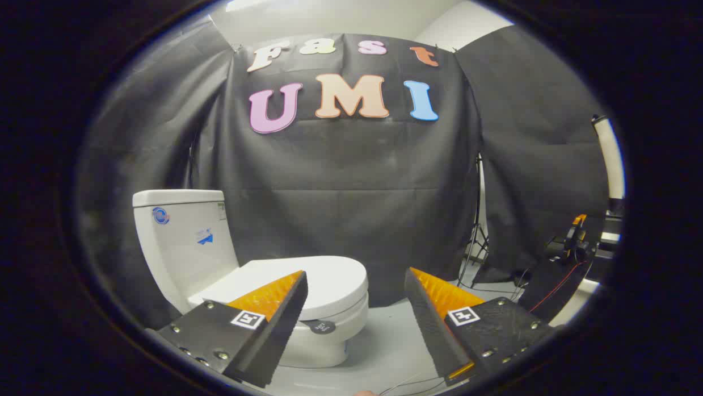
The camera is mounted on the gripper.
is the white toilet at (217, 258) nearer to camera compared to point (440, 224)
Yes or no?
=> Yes.
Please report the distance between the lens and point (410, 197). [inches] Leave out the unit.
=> 32.5
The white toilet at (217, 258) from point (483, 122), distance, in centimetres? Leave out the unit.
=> 156.2
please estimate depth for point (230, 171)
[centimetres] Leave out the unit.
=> 75.8
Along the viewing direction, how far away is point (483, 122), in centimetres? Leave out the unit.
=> 88.0
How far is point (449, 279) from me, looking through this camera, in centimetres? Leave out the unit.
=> 94.7
